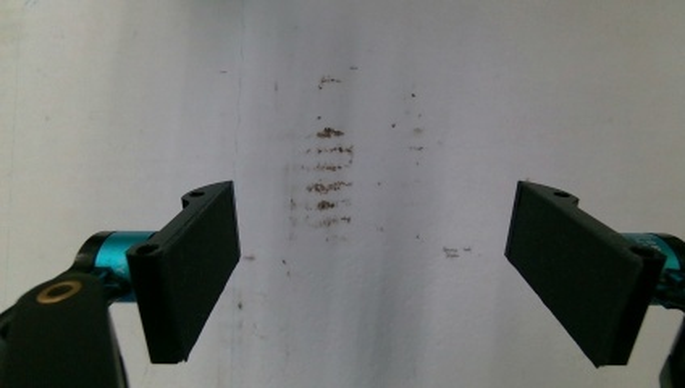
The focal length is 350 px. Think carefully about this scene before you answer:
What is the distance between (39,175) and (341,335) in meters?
0.251

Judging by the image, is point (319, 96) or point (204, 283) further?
point (319, 96)

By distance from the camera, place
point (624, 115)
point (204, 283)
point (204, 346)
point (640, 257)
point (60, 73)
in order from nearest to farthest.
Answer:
point (640, 257) < point (204, 283) < point (624, 115) < point (204, 346) < point (60, 73)

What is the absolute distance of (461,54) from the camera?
0.211 m

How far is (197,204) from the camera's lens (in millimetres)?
89

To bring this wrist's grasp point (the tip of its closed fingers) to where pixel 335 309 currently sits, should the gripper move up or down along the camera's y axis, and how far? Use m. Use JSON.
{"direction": "down", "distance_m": 0.065}

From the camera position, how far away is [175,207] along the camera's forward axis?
0.240 metres

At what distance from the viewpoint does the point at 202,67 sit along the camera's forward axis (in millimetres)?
239

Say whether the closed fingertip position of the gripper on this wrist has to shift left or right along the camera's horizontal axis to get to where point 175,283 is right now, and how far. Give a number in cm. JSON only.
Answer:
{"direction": "left", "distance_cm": 4.4}

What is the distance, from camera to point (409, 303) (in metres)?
0.212

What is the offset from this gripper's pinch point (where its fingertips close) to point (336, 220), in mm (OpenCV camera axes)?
(-13, 9, 107)

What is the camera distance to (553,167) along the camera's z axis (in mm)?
201

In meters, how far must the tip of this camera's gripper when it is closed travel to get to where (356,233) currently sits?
0.107

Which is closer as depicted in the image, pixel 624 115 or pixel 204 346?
pixel 624 115

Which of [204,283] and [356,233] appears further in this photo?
[356,233]

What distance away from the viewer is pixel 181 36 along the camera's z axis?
243mm

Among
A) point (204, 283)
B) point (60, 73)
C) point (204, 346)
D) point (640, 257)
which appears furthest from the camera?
point (60, 73)

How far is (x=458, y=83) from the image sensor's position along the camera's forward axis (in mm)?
211

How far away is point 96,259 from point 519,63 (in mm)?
223

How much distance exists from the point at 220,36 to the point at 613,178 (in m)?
0.259

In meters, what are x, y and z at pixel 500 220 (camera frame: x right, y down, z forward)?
(0.092, 0.015, 0.205)

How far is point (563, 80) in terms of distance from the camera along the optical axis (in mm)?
201

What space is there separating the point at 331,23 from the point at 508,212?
160 millimetres

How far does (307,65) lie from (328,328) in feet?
0.553

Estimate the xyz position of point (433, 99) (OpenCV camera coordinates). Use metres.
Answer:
(0.055, -0.058, 0.213)

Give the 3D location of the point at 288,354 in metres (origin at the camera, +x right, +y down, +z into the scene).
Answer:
(-0.035, 0.103, 0.224)

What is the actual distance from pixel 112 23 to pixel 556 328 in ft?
1.169
